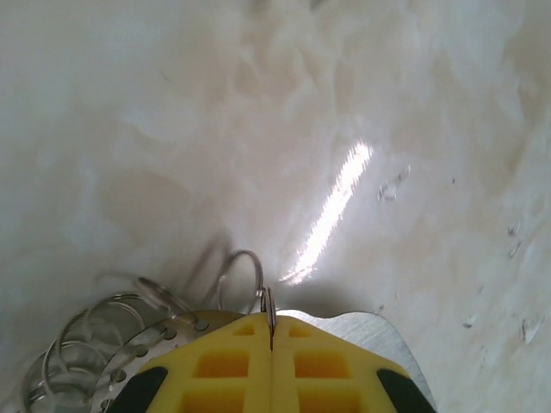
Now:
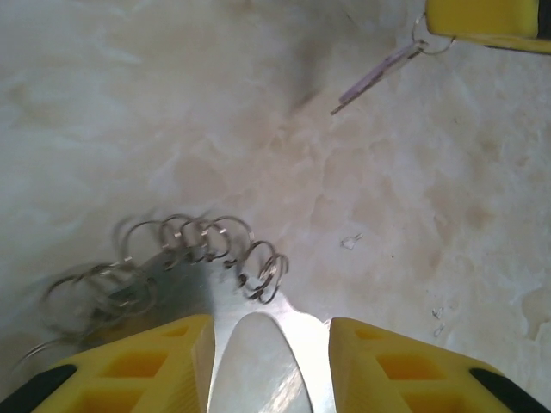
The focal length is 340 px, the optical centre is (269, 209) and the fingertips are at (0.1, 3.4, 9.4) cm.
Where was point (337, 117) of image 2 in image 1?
out of view
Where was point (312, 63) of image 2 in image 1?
out of view
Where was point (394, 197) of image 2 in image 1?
[455, 85]
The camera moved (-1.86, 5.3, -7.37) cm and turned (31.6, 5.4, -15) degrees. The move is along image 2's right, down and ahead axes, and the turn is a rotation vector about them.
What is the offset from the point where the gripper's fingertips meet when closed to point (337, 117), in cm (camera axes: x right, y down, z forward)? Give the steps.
In image 1: out of view, so can't triangulate
Depth ≈ 21.0 cm
Right of the camera = (x - centre x) · depth / focal length = (337 - 269) · 21.0 / 340 = 4.2 cm
Down from the camera = (y - centre y) · depth / focal length = (117 - 209) · 21.0 / 340 = -5.7 cm
Offset = (right, down, depth) - fingertips = (4.2, -5.7, 21.0) - (0.1, 3.4, 9.4) = (4.1, -9.1, 11.6) cm
Between the fingers? no
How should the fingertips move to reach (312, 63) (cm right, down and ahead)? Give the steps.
In image 1: out of view, so can't triangulate
Depth ≈ 21.3 cm
Right of the camera = (x - centre x) · depth / focal length = (312 - 269) · 21.3 / 340 = 2.7 cm
Down from the camera = (y - centre y) · depth / focal length = (63 - 209) · 21.3 / 340 = -9.1 cm
Offset = (right, down, depth) - fingertips = (2.7, -9.1, 21.3) - (0.1, 3.4, 9.4) = (2.6, -12.5, 11.9) cm
Between the fingers? no
